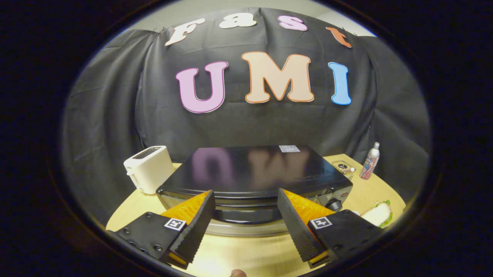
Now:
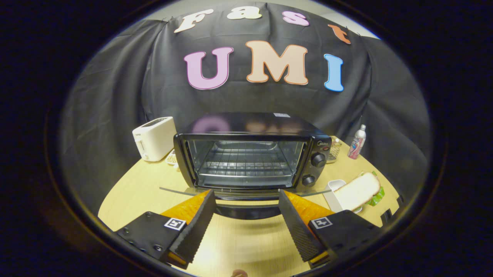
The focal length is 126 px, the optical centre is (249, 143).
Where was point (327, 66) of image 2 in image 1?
[333, 77]
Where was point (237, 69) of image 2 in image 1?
[233, 87]
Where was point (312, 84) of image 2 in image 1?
[318, 100]
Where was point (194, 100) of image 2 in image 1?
[190, 125]
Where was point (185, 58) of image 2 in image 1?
[177, 76]
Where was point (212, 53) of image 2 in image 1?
[205, 69]
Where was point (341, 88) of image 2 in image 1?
[349, 101]
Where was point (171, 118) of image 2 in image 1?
[164, 148]
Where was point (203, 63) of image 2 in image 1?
[196, 81]
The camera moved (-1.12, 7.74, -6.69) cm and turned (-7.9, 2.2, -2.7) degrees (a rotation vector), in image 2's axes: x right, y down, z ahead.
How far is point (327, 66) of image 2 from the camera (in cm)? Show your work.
In image 1: (333, 77)
Lens distortion: too large to triangulate
Depth ≈ 51.7 cm
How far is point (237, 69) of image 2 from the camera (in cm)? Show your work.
In image 1: (233, 87)
Lens distortion: too large to triangulate
Depth ≈ 54.7 cm
